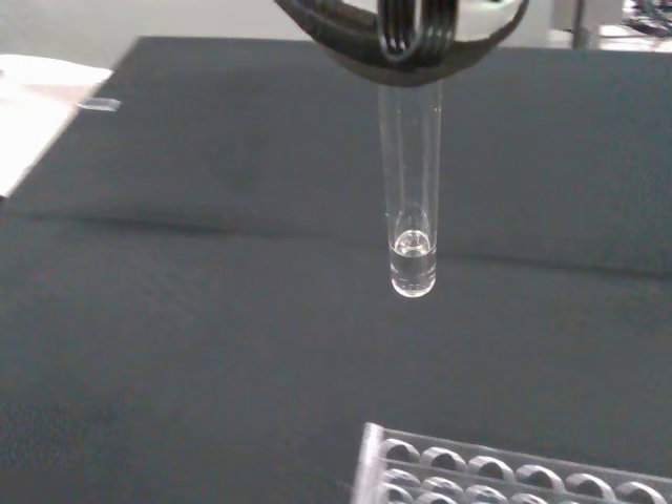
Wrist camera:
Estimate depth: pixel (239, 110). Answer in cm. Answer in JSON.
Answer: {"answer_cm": 71.4}
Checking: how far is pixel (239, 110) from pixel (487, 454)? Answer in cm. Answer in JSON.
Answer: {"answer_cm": 48.8}
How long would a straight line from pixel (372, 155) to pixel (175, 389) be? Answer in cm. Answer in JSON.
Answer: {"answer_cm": 30.0}
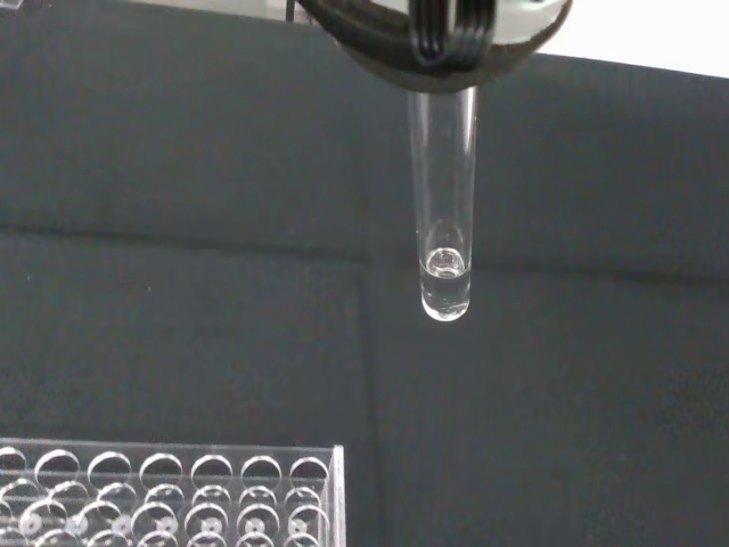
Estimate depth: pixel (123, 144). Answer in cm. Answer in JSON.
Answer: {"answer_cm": 59.8}
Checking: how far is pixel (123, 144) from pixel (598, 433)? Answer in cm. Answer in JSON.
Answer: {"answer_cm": 44.4}
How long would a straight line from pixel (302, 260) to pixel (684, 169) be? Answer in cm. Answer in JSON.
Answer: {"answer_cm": 42.1}
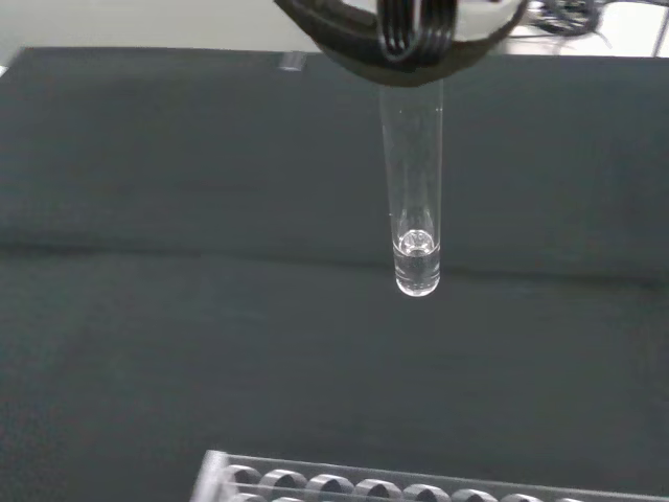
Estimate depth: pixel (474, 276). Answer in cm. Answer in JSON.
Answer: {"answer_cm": 51.1}
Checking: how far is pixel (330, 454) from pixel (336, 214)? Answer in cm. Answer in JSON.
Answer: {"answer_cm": 22.6}
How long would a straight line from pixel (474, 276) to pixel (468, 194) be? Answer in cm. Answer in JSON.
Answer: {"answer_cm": 10.0}
